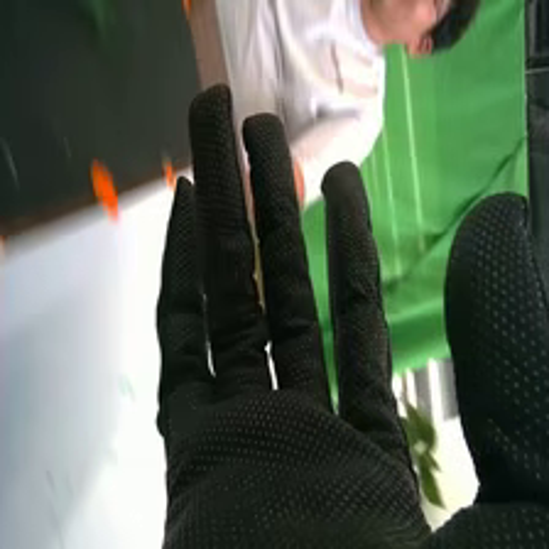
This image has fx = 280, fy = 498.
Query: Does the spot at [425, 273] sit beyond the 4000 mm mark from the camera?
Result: No.
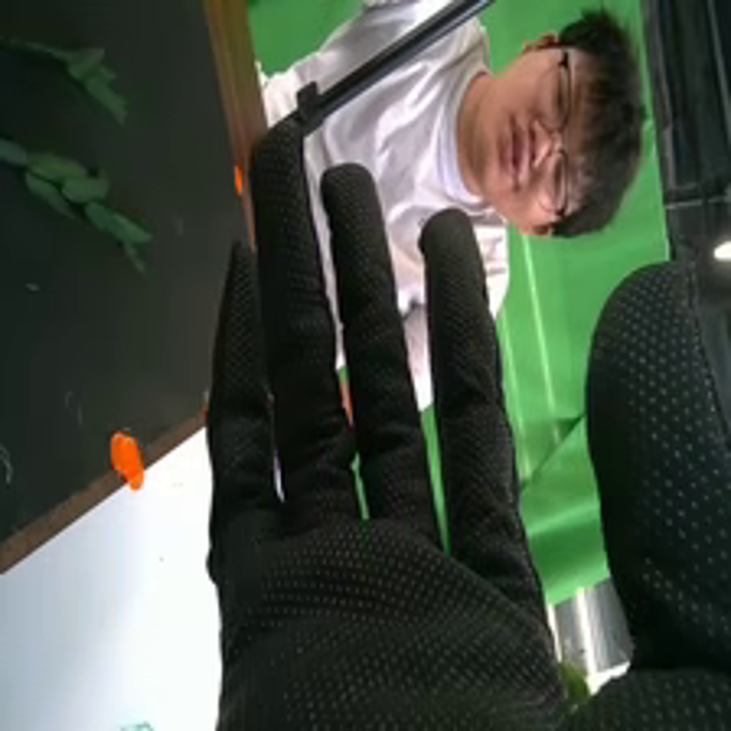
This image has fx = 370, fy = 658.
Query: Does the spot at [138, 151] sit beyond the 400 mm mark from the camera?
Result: No.
